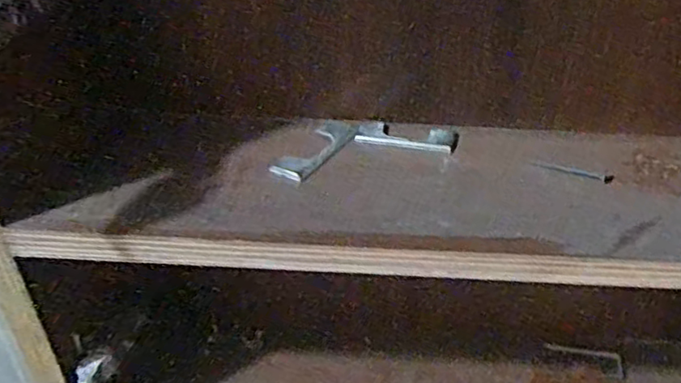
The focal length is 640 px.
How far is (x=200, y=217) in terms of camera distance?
37.5 centimetres

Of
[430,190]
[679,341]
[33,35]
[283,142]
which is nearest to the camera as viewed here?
[33,35]

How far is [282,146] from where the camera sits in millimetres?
415

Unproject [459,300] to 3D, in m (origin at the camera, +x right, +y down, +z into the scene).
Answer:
(0.106, 0.095, 0.561)

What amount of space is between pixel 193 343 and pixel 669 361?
382 millimetres

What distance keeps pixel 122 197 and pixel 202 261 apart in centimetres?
7.0

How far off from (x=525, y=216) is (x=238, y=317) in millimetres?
269

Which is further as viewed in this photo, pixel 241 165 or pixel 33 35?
pixel 241 165

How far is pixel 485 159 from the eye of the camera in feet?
1.309

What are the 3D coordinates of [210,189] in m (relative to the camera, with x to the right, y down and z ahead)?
(-0.075, -0.002, 0.396)

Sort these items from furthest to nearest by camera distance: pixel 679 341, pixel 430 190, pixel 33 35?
pixel 679 341
pixel 430 190
pixel 33 35

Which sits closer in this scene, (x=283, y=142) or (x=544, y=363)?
(x=283, y=142)

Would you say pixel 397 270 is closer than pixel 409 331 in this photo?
Yes

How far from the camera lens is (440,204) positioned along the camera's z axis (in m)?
0.369

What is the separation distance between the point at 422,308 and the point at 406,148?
19.7 cm

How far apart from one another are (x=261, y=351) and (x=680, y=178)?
34.7 centimetres

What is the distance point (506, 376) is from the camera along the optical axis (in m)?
0.522

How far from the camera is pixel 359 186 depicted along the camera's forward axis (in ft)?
1.271

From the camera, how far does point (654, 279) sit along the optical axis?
1.074 ft

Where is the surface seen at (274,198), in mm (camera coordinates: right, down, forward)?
(-37, 4, 382)

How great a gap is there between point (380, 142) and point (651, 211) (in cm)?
17.2

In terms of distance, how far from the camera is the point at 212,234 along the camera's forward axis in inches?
14.07

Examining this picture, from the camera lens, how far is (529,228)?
0.347 meters
